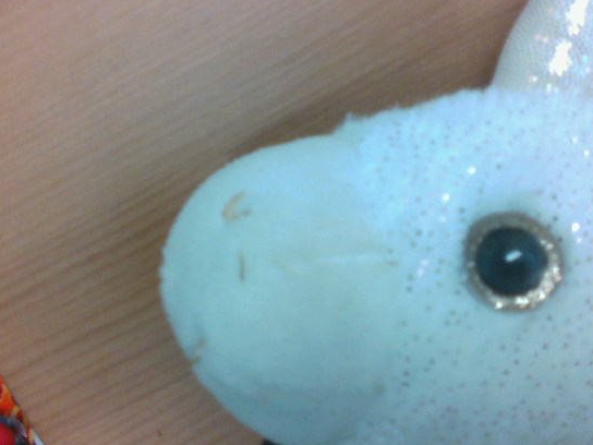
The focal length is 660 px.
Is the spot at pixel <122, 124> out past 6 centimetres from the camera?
yes
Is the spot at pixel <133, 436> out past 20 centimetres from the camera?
no
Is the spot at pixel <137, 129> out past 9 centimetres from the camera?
yes
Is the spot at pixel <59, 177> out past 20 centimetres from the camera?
no
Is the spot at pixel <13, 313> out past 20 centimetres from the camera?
no
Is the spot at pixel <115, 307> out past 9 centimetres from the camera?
yes
